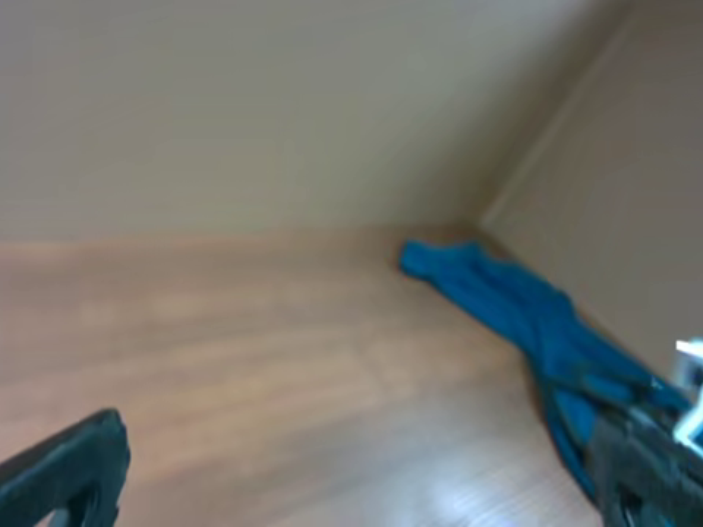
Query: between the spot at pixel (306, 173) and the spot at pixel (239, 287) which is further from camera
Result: That's the spot at pixel (306, 173).
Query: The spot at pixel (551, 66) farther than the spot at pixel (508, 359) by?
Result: Around 15.9 cm deeper.
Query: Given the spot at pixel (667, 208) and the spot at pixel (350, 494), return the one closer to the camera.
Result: the spot at pixel (350, 494)
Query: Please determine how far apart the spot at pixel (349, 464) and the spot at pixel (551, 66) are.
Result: About 83.0 cm apart.
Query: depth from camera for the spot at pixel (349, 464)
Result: Around 50.8 cm.
